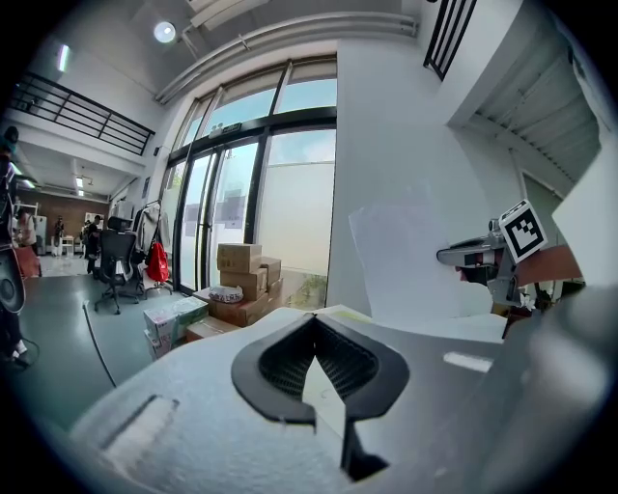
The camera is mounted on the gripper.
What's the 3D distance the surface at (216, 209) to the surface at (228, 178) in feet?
1.5
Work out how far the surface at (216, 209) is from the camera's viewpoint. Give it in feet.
5.8
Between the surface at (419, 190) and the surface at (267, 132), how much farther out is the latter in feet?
1.9
